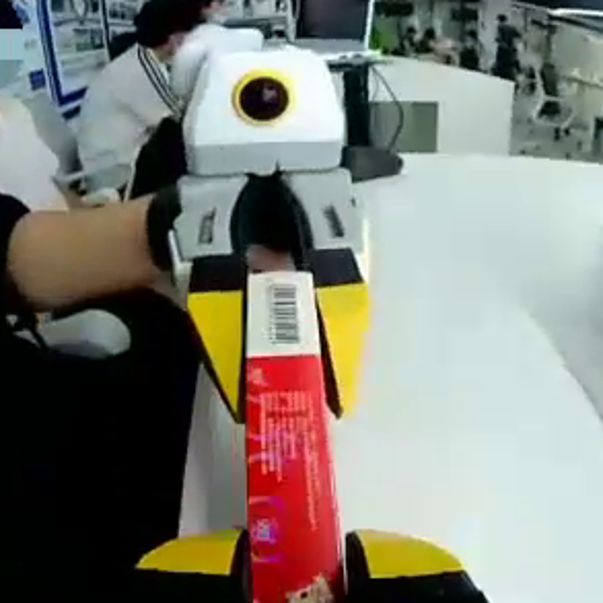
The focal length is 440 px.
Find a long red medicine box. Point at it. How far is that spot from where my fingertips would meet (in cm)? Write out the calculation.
Where the fingertips would meet: pixel (335, 515), depth: about 12.8 cm
Long red medicine box: pixel (297, 556), depth: about 10.0 cm
Ahead = object depth - fingertip depth = 10.0 - 12.8 = -2.8 cm
Right of the fingertips: about -1.2 cm
Down from the fingertips: about -0.1 cm
Straight-line distance = sqrt(ahead^2 + right^2 + down^2) = sqrt((-2.8)^2 + (-1.2)^2 + (-0.1)^2) = 3.0 cm
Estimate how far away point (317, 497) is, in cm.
11.1
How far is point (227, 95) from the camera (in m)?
0.178
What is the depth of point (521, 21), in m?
3.241
